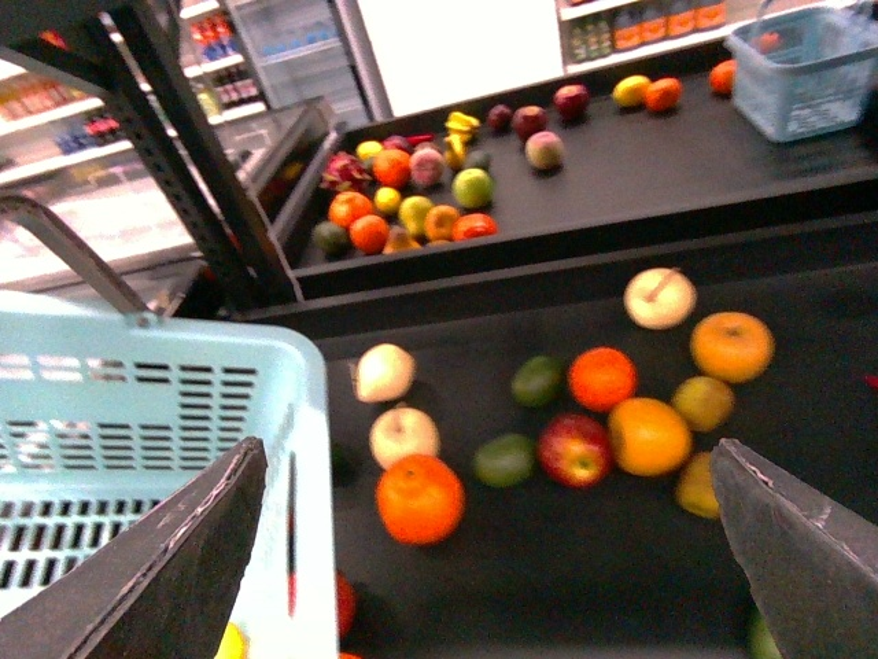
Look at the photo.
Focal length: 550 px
[INFO] 3D distance between the lemon at (388, 198) and the red apple at (574, 453) (cm): 99.2
[INFO] more distant: the red apple at (574, 453) or the lemon at (388, 198): lemon
[INFO] gripper opening for the red apple at (574, 453) (cm): 8.4
